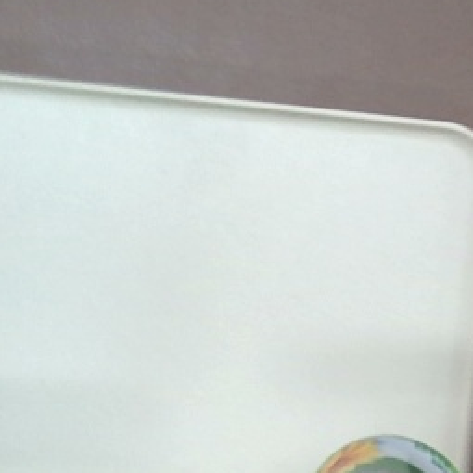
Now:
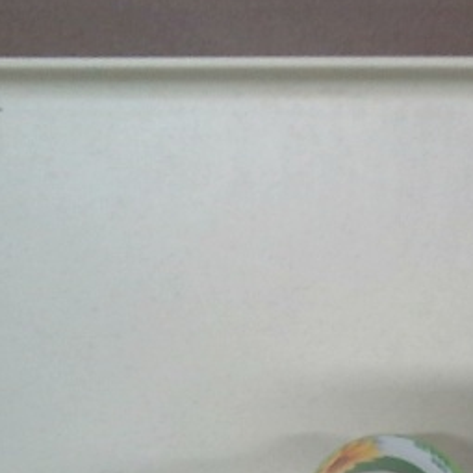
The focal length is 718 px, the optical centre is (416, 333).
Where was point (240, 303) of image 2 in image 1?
[54, 221]
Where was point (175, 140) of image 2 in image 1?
[19, 122]
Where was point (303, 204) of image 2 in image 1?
[93, 168]
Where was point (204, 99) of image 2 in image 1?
[38, 100]
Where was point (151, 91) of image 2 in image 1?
[6, 92]
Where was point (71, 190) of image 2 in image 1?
out of view
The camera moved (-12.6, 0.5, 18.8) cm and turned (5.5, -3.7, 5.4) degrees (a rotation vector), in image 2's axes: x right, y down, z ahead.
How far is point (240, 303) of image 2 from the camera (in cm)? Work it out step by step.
Same point in image 1: (54, 221)
Lens distortion: small
With the camera's turn undone = (54, 221) rotated by (-5.5, 3.7, -5.4) degrees = (108, 324)
Disparity in x = 108 - 240 = -132 px
Pixels from centre = 108 - 416 = -308 px
Depth = (focal length * move right - pixels from centre * move ahead) / disparity = (718 * (-12.6) - (-308) * 18.8) / (-132) = (-9046.8 - (-5790.4)) / (-132) = -3256.4 / (-132) = 24.7 cm
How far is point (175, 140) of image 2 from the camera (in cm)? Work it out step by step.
Same point in image 1: (19, 122)
Lens distortion: too large to triangulate
Depth ~ 23.5 cm
